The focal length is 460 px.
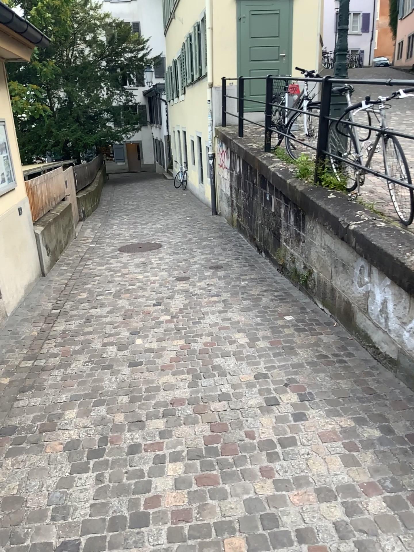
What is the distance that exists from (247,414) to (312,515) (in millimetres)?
817

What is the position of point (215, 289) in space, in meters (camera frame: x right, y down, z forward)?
(0.10, 0.20, 4.93)

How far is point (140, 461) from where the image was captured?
2.37 metres

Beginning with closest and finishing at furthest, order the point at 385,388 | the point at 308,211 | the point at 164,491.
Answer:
the point at 164,491 < the point at 385,388 < the point at 308,211

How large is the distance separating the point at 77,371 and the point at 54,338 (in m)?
0.74

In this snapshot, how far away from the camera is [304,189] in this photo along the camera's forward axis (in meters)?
4.27

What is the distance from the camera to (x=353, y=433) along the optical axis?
8.14ft

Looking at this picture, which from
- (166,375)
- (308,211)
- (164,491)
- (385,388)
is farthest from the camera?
(308,211)

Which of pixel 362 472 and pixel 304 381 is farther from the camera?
pixel 304 381

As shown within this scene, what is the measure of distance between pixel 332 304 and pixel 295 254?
3.07ft

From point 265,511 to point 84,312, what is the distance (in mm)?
3016

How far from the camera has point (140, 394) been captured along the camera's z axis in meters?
3.01

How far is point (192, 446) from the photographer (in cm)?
246

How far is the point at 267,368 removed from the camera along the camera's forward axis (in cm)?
325

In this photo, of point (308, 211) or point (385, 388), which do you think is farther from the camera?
point (308, 211)

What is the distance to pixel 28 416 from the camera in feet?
9.25

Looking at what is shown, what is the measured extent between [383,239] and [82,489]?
7.70ft

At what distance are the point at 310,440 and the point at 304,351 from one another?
1.07 metres

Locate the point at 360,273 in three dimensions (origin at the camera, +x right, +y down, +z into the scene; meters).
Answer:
(1.15, 0.03, 3.42)

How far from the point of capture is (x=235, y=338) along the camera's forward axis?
379cm

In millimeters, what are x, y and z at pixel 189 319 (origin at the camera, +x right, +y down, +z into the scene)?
(-151, 454, 4234)

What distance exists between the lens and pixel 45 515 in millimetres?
2047

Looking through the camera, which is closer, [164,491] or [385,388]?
[164,491]
